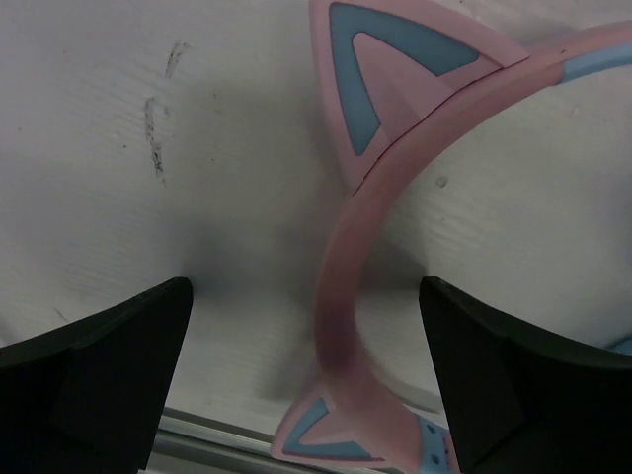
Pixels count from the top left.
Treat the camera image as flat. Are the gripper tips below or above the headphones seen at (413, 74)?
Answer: In the camera image, the gripper tips are below the headphones seen at (413, 74).
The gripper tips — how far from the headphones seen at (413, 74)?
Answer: Estimated at 8.4 centimetres.
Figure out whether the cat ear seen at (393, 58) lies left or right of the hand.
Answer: It's right for the cat ear seen at (393, 58).
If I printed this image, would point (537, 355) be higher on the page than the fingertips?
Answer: No.
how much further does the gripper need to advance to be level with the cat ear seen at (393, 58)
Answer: It's 1.5 centimetres.
